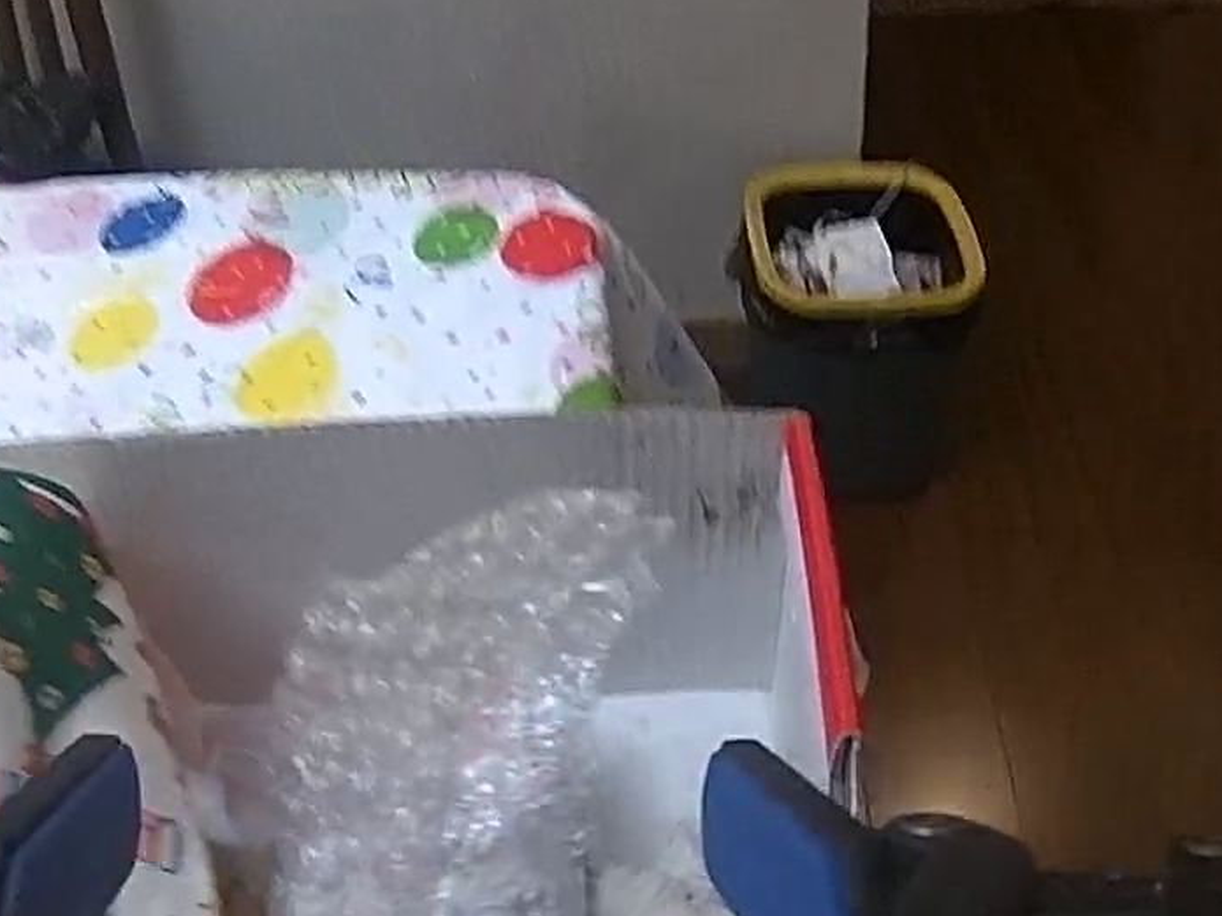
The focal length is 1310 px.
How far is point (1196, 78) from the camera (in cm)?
188.9
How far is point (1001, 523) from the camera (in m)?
1.308
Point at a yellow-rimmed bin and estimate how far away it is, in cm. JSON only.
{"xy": [871, 364], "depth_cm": 122.2}
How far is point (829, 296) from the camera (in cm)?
120.1
